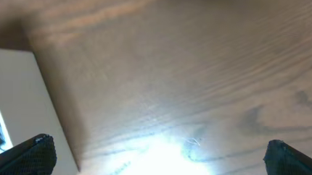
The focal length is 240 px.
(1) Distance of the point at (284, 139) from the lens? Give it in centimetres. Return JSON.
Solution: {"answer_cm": 31.3}
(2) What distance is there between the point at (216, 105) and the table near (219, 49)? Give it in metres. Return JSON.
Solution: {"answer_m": 0.076}
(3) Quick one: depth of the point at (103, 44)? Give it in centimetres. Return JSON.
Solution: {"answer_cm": 32.4}
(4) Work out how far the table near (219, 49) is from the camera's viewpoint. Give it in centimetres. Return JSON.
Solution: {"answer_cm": 31.1}
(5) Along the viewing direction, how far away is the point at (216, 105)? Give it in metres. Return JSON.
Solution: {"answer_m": 0.318}
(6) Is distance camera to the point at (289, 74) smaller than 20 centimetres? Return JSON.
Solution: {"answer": false}
